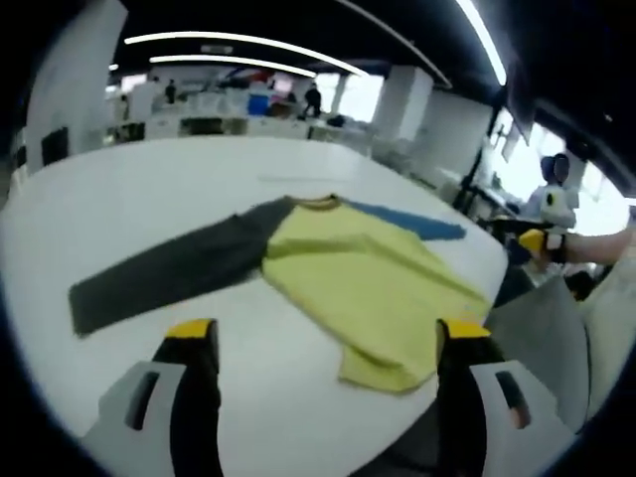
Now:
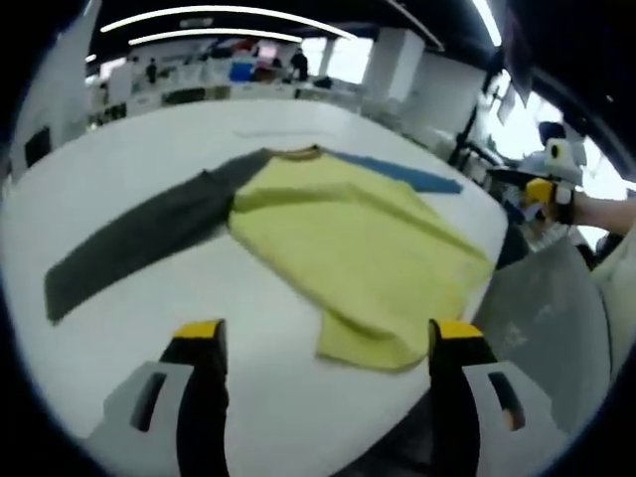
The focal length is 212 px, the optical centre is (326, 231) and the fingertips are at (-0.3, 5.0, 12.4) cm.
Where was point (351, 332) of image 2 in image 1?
[367, 362]
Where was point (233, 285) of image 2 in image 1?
[268, 322]
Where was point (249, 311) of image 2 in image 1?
[283, 344]
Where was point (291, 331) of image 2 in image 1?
[318, 360]
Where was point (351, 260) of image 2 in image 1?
[366, 305]
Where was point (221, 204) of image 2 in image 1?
[254, 250]
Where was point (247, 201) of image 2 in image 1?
[278, 249]
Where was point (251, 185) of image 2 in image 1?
[280, 234]
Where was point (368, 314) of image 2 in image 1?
[380, 348]
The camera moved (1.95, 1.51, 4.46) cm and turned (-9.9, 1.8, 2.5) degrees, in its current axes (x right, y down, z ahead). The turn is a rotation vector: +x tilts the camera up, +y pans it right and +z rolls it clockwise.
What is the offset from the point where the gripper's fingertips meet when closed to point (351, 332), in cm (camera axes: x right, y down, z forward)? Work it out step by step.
Same point in image 1: (367, 362)
Lens distortion: too large to triangulate
Depth by eye: about 16.3 cm
Right of the camera: about 2.1 cm
Down from the camera: about 8.5 cm
From the fingertips = (right, down, depth) - fingertips = (2.1, 8.5, 16.3) - (-0.3, 5.0, 12.4) = (2.4, 3.5, 3.9) cm
Between the fingers? no
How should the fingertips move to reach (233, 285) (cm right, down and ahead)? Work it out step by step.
Same point in image 1: (268, 322)
Lens distortion: too large to triangulate
Depth by eye: about 17.3 cm
Right of the camera: about -8.4 cm
Down from the camera: about 4.9 cm
From the fingertips = (right, down, depth) - fingertips = (-8.4, 4.9, 17.3) - (-0.3, 5.0, 12.4) = (-8.1, -0.1, 4.9) cm
Between the fingers? no
